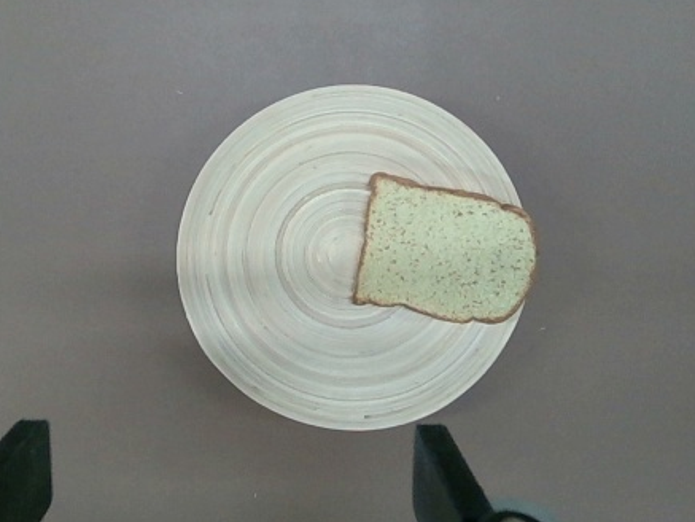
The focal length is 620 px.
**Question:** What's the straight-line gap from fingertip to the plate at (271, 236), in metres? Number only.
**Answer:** 0.385

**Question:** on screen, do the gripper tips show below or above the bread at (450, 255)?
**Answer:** below

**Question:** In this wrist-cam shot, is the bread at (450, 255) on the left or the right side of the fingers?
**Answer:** right

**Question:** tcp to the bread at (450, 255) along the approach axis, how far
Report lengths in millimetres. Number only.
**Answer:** 347

